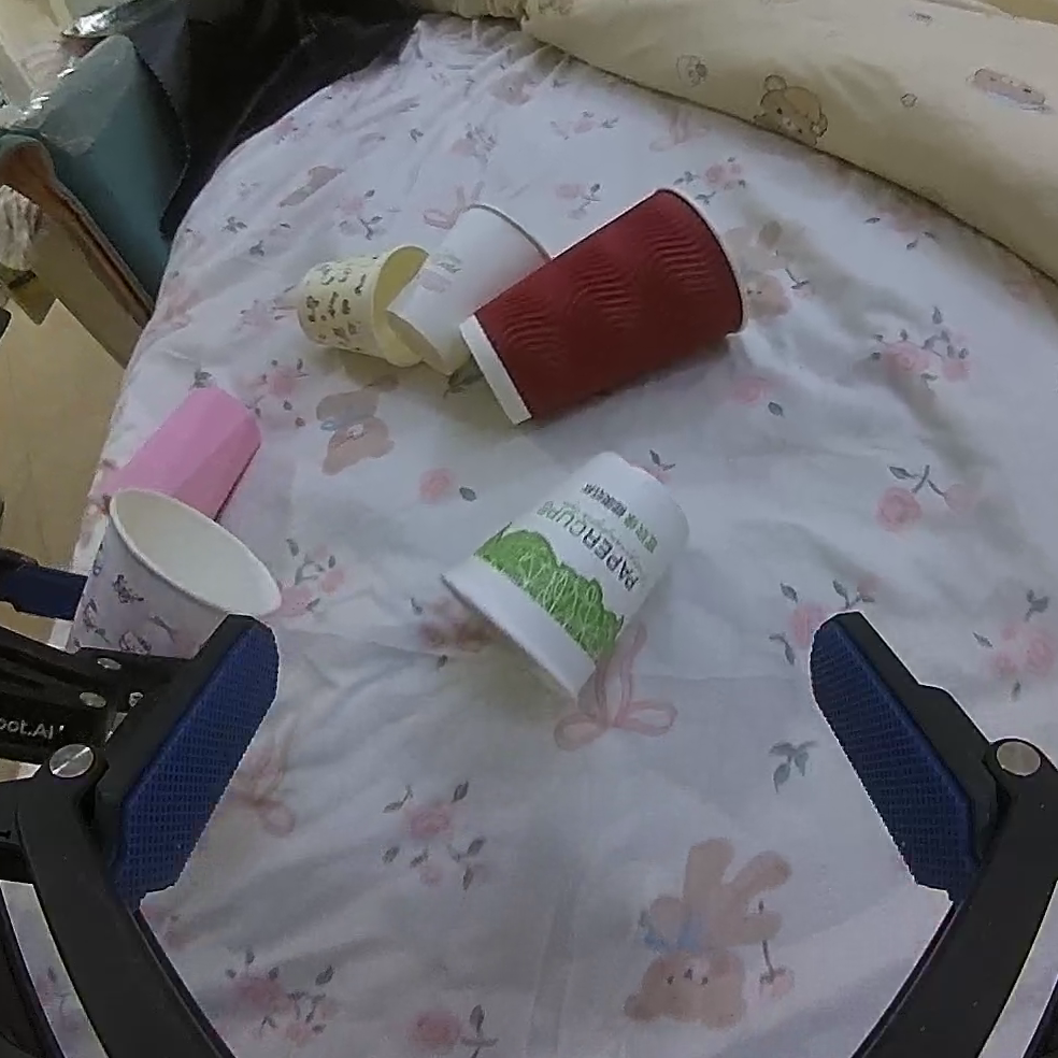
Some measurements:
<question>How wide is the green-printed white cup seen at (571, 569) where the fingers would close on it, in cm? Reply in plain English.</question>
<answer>The span of the green-printed white cup seen at (571, 569) from edge to edge is 5.6 cm.</answer>
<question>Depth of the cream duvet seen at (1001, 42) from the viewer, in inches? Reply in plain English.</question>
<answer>The cream duvet seen at (1001, 42) is at a depth of 12.8 in.</answer>
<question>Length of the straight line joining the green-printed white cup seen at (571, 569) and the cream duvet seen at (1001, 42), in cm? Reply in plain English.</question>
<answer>In the real scene, the green-printed white cup seen at (571, 569) and the cream duvet seen at (1001, 42) are separated by 46.5 cm, point to point.</answer>
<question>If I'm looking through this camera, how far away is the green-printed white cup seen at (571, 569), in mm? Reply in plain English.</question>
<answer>The estimated depth of the green-printed white cup seen at (571, 569) from the camera is 228 mm.</answer>
